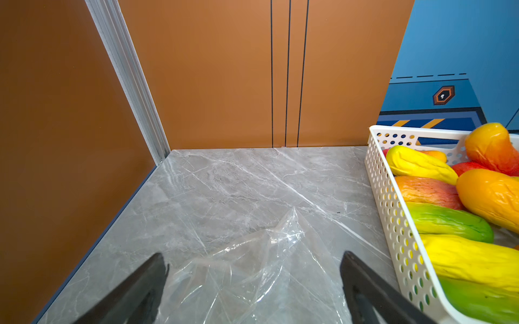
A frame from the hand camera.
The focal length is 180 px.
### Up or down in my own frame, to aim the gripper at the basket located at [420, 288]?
Down.

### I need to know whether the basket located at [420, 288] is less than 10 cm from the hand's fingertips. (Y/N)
N.

